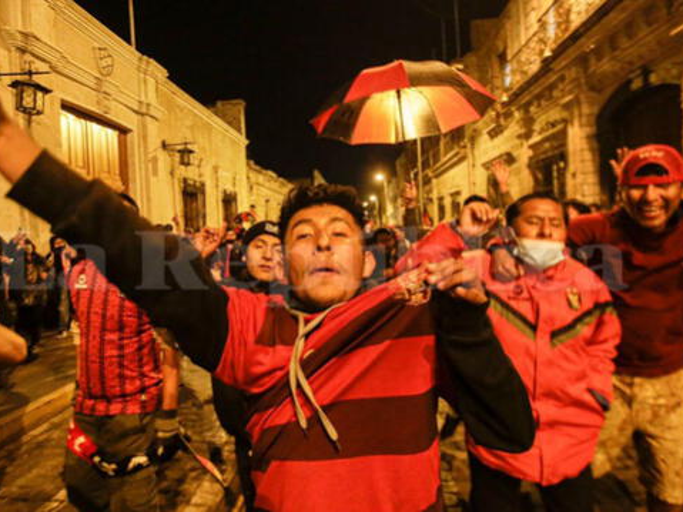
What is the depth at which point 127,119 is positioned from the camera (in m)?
13.3

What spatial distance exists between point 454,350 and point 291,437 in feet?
1.84

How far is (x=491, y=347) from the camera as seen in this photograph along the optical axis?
1.39 metres

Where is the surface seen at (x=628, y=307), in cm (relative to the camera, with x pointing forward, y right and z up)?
(319, 185, -33)

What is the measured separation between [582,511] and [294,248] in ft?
6.85

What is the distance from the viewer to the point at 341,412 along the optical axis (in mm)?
1461

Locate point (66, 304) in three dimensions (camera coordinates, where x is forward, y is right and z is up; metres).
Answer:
(9.40, -5.82, -1.03)

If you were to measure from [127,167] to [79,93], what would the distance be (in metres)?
2.92

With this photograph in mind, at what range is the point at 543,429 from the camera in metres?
2.52

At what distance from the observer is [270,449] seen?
1454 millimetres

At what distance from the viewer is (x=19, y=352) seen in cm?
165

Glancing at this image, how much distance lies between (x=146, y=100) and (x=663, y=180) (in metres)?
14.4

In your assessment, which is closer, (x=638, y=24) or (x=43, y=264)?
(x=43, y=264)

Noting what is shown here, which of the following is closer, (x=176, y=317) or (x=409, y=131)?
(x=176, y=317)

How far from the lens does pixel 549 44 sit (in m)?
14.8

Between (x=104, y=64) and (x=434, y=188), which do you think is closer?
(x=104, y=64)

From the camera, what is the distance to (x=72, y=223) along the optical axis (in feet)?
3.50

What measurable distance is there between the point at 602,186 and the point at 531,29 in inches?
267

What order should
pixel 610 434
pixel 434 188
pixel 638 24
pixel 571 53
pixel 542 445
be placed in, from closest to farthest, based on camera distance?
pixel 542 445 → pixel 610 434 → pixel 638 24 → pixel 571 53 → pixel 434 188

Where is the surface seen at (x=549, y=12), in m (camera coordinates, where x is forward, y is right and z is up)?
(14.98, 6.38, 7.54)

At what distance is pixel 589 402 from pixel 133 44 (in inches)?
604

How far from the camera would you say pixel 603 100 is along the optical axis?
1279 centimetres

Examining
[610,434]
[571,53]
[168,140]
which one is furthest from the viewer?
[168,140]
